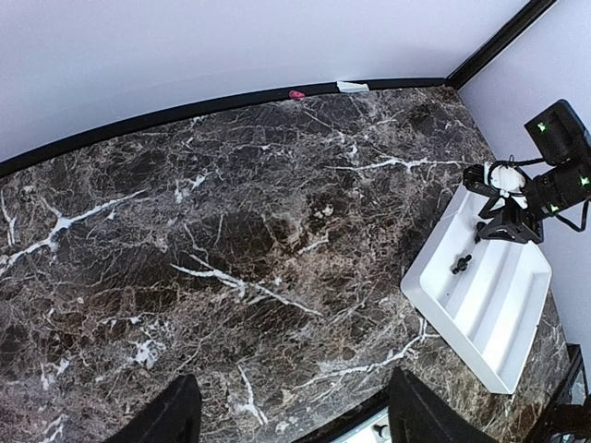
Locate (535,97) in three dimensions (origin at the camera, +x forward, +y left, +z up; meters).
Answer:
(0.493, -0.526, 0.266)

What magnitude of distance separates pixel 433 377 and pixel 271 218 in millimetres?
301

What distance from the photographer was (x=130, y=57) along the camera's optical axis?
0.891ft

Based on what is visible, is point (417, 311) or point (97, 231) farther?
point (417, 311)

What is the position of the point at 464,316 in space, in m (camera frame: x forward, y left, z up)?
(0.397, -0.257, -0.135)

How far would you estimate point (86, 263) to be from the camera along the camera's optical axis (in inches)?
10.97

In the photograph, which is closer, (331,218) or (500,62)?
(331,218)

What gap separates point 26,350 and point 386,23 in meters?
0.606

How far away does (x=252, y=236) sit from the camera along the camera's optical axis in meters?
0.346

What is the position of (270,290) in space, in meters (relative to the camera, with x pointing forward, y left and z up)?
(0.333, 0.018, -0.072)

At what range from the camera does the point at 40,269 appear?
259 millimetres

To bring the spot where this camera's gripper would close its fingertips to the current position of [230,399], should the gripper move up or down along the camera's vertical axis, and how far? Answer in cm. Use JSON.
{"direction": "down", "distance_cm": 12.4}

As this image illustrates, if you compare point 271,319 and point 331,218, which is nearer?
point 271,319

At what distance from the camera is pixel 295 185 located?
1.260ft

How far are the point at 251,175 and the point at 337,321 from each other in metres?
0.196

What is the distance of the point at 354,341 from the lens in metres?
0.343

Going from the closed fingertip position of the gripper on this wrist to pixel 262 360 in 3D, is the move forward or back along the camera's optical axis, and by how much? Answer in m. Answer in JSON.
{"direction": "forward", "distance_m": 0.214}

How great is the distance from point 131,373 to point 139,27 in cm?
33.6

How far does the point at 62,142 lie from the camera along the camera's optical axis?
0.314m

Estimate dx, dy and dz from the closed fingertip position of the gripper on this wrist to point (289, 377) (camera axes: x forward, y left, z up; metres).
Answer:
(0.216, 0.000, -0.110)

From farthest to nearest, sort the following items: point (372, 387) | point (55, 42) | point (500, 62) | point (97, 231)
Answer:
point (500, 62)
point (372, 387)
point (97, 231)
point (55, 42)

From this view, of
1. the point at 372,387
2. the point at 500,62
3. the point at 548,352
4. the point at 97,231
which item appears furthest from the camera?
the point at 500,62

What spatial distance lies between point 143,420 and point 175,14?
32.0 cm

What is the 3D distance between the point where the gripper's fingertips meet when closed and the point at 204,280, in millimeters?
239

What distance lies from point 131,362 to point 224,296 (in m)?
0.119

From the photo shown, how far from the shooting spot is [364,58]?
45.7cm

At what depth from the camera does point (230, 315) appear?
1.022 feet
